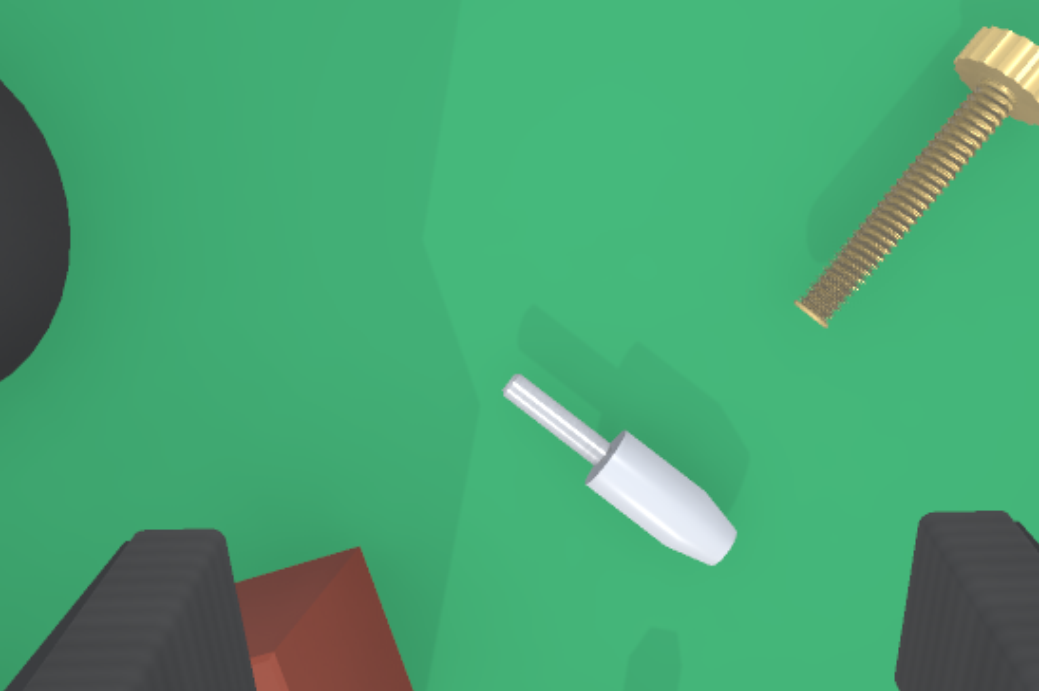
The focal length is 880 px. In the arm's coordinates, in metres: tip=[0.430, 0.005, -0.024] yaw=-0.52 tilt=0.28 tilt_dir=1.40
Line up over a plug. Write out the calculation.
Plug: pixel (635, 479)
Going straight down, the gripper lands at: (601, 462)
Gap right in the image ≈ 0.005 m
Gap up in the image ≈ -0.001 m
Image right, in the arm's axes = (cos(yaw), sin(yaw)) = (cos(-0.52), sin(-0.52)) = (0.868, -0.497)
Image up, in the arm's axes = (-sin(yaw), cos(yaw)) = (0.497, 0.868)
Move = gap right * image right + gap up * image up = 0.005 * (0.868, -0.497) + (-0.001) * (0.497, 0.868) = (0.004, -0.003) m
Goal = tip + move = (0.430, 0.005) + (0.004, -0.003) = (0.434, 0.002) m
Distance to move = sqrt(0.004^2 + (-0.003)^2) = 0.005 m
Lined up to begin with (within 0.02 m)? 0.005 < 0.02, so yes
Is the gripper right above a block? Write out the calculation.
Block: pixel (323, 663)
Going straight down, the gripper lands at: (601, 462)
Gap right in the image ≈ -0.036 m
Gap up in the image ≈ -0.023 m
Image right, in the arm's axes = (cos(yaw), sin(yaw)) = (cos(-0.52), sin(-0.52)) = (0.868, -0.497)
Image up, in the arm's axes = (-sin(yaw), cos(yaw)) = (0.497, 0.868)
Move = gap right * image right + gap up * image up = -0.036 * (0.868, -0.497) + (-0.023) * (0.497, 0.868) = (-0.043, -0.002) m
Goal = tip + move = (0.430, 0.005) + (-0.043, -0.002) = (0.387, 0.003) m
Distance to move = sqrt((-0.043)^2 + (-0.002)^2) = 0.043 m
Lined up (within 0.02 m)? 0.043 >= 0.02, so no
